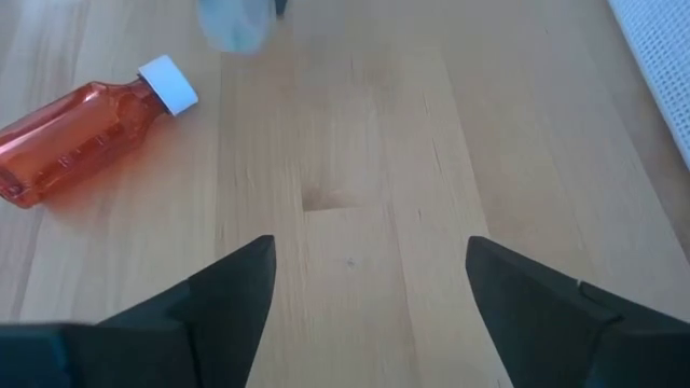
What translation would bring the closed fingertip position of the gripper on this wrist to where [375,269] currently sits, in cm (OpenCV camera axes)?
(0.5, 1.8, 6.0)

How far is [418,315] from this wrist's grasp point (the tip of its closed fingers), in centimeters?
6.8

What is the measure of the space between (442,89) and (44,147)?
8.33 inches

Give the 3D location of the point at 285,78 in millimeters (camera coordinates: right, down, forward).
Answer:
(-36, -71, 214)

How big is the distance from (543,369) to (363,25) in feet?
0.71

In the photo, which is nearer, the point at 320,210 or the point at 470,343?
the point at 470,343

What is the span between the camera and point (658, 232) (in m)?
0.17

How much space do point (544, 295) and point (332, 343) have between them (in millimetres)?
108

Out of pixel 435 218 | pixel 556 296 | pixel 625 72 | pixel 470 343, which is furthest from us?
pixel 625 72

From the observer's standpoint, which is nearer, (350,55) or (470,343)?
(470,343)

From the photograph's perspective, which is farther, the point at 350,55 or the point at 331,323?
the point at 350,55

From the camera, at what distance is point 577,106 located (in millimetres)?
202

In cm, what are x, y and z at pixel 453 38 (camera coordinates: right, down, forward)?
(7.0, -10.0, 22.3)

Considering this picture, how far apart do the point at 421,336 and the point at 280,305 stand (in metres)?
0.07

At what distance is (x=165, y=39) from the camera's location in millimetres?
228

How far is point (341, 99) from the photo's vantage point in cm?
20.7

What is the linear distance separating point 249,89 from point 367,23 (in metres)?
0.09

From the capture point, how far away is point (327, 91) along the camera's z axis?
0.688 feet

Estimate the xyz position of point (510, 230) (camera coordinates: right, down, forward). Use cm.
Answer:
(8.4, 1.8, 17.6)

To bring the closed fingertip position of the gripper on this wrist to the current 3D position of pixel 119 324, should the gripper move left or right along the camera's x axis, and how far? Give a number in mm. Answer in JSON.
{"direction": "left", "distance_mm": 45}

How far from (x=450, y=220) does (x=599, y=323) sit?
120 millimetres

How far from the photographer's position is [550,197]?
182 millimetres

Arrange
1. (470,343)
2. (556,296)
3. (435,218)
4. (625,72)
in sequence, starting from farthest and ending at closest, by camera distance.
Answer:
(625,72) > (435,218) > (470,343) > (556,296)

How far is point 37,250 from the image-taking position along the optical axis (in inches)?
6.95

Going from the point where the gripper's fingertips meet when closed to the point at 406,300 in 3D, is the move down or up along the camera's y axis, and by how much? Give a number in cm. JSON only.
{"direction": "down", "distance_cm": 3.1}

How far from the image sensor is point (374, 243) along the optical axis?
0.573 ft

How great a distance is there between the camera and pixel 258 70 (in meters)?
0.22
